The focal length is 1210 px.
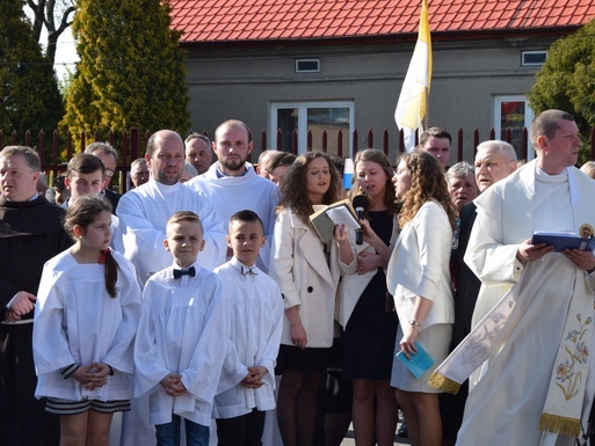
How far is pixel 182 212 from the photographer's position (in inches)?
259

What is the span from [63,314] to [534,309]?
2.54 m

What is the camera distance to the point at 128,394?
655 cm

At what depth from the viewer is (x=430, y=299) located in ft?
22.8

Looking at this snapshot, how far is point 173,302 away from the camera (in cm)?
654

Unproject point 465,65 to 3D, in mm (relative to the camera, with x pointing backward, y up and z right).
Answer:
(-21077, 2738, 2920)

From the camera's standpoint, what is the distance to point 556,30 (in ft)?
66.1

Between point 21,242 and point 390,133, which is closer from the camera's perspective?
point 21,242

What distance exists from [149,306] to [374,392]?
5.39 ft

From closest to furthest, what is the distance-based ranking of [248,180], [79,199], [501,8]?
1. [79,199]
2. [248,180]
3. [501,8]

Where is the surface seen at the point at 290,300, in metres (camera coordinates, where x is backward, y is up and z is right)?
(-7.35, -0.47, -0.04)

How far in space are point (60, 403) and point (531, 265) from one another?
264 cm

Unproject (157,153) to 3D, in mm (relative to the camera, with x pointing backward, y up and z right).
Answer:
(-7705, 441, -890)

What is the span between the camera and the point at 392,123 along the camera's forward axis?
21.6 meters

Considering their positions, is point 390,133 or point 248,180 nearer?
point 248,180

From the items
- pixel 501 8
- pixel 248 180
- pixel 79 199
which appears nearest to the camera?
pixel 79 199

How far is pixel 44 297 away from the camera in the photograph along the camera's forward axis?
21.0 feet

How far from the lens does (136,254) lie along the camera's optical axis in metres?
7.45

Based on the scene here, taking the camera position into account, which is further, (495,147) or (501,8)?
(501,8)

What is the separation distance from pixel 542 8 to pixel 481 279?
14.7m

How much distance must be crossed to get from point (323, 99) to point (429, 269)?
15.4 m

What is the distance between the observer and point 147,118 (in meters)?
22.2

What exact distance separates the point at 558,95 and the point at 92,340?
39.7ft
